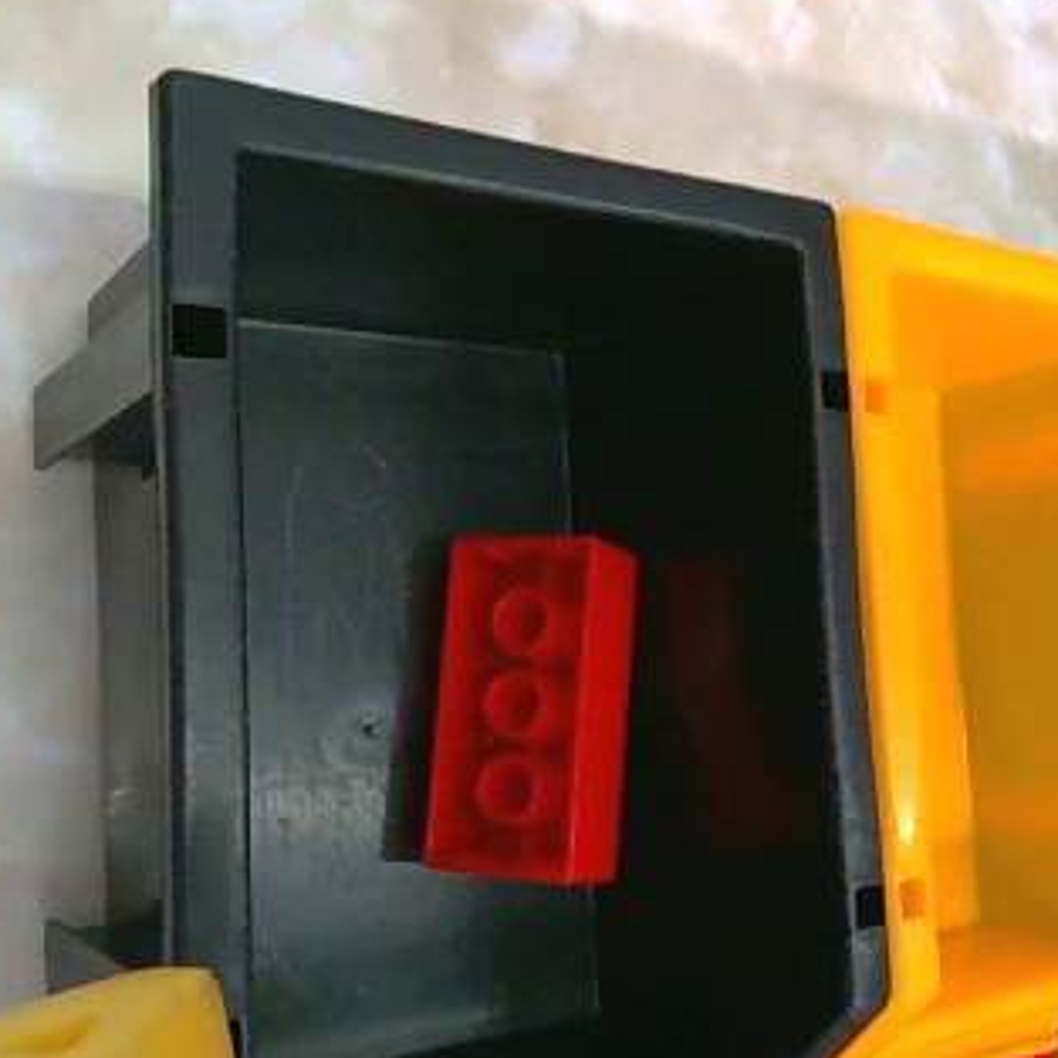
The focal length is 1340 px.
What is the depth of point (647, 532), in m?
0.270
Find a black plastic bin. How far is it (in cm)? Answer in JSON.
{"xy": [390, 336], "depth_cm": 26.9}
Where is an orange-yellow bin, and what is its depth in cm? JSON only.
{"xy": [1056, 684], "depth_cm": 33.3}
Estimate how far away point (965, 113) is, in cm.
38.6
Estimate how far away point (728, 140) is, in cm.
33.1
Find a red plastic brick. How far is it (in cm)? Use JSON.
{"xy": [539, 606], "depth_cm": 25.4}
